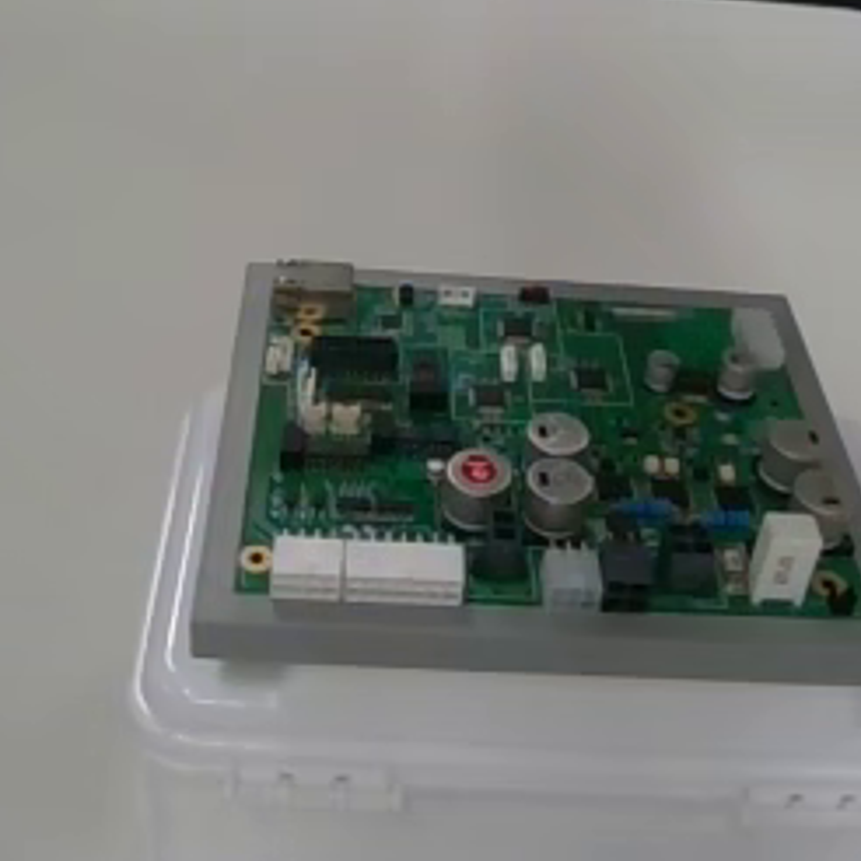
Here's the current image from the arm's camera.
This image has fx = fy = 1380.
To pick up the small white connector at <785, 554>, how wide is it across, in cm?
1.8 cm
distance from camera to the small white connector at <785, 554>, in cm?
36.7 cm
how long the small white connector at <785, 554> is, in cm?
2.6 cm
